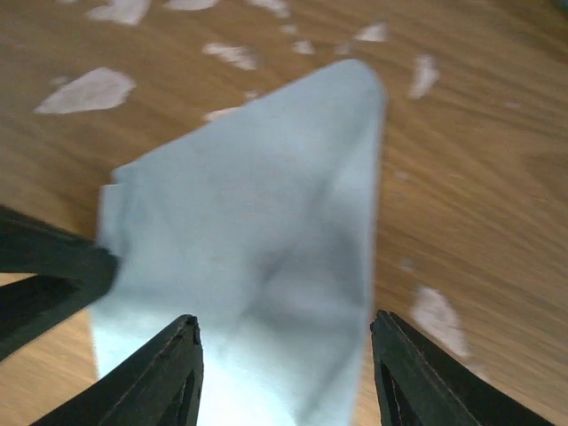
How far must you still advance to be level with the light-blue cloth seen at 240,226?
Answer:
The light-blue cloth seen at 240,226: 41 millimetres.
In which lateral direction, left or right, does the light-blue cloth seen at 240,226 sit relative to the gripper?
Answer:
Left for the light-blue cloth seen at 240,226.
